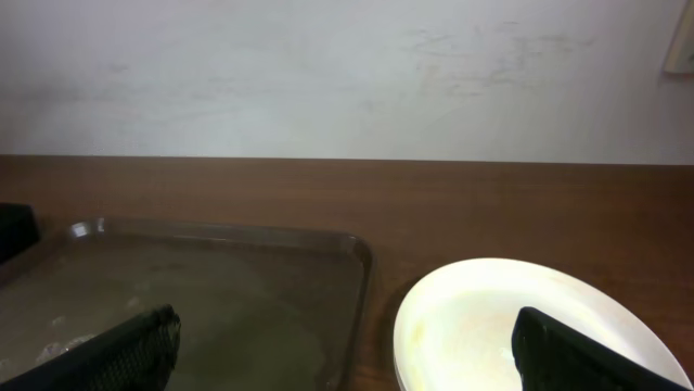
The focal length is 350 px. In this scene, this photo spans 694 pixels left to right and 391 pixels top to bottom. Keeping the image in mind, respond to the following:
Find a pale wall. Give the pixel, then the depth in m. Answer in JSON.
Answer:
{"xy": [347, 75], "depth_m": 0.575}

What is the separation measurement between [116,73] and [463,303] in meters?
0.70

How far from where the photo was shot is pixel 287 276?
1.208ft

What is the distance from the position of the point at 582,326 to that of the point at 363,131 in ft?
1.41

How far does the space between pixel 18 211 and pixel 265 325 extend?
0.38m

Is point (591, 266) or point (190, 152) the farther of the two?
point (190, 152)

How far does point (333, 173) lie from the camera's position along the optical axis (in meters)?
0.59

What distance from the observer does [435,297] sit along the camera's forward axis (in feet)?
1.01

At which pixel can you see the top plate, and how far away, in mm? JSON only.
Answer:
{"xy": [489, 325], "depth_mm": 290}

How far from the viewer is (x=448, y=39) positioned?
0.52m

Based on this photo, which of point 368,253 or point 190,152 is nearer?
point 368,253

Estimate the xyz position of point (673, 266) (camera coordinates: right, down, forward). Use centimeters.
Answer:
(32.9, 7.2, 34.8)

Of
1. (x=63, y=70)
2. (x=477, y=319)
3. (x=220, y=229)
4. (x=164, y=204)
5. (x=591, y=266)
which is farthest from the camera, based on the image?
(x=63, y=70)

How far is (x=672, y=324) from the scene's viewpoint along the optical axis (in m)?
0.29

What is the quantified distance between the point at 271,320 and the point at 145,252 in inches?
8.12

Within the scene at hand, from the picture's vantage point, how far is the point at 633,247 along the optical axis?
1.241 ft

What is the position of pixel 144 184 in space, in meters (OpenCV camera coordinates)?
(-0.340, -0.017, 0.597)

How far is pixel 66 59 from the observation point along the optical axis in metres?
0.65

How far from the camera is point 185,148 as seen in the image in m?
0.69
